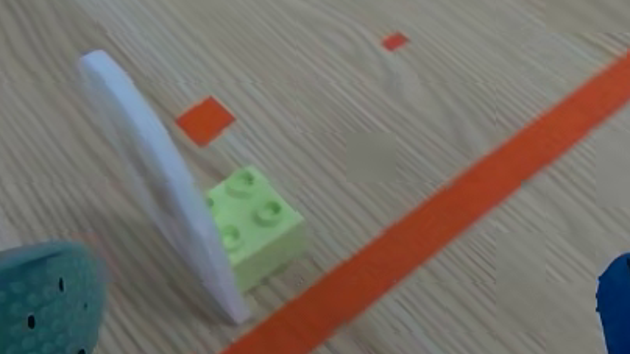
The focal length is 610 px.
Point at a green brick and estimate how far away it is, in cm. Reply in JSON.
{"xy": [254, 219], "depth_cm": 20.8}
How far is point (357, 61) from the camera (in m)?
0.271
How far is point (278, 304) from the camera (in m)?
0.214
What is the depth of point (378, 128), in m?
0.252
